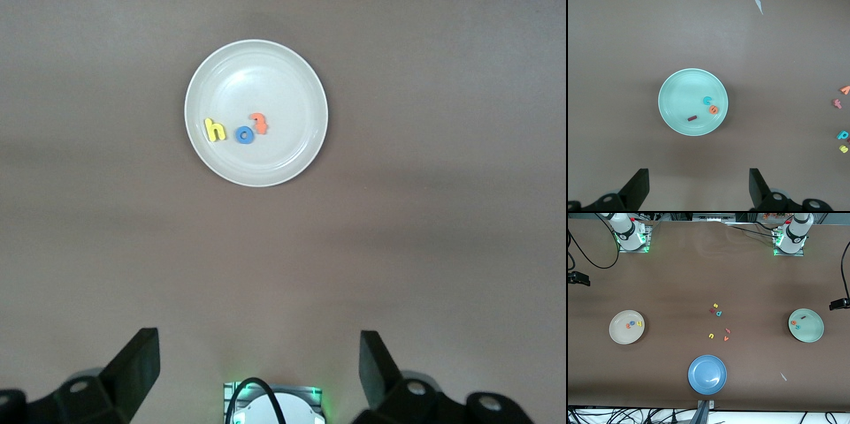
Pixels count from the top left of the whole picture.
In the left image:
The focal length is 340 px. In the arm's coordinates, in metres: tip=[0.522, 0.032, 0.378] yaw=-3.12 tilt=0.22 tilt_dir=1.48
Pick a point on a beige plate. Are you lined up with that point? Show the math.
Beige plate: at (265, 78)
Spot straight below the gripper: (281, 172)
Gap right in the picture ≈ -0.020 m
Gap up in the picture ≈ 0.131 m
Picture right, in the arm's axes = (cos(yaw), sin(yaw)) = (cos(-3.12), sin(-3.12)) = (-1.000, -0.022)
Picture up, in the arm's axes = (-sin(yaw), cos(yaw)) = (0.022, -1.000)
Move = gap right · picture right + gap up · picture up = -0.020 · (-1.000, -0.022) + 0.131 · (0.022, -1.000) = (0.023, -0.131) m
Target = tip + move = (0.522, 0.032) + (0.023, -0.131) = (0.545, -0.099) m
Length of the move = √(0.023² + (-0.131)²) = 0.133 m
Lined up (within 0.02 m)? 0.133 ≥ 0.02, so no
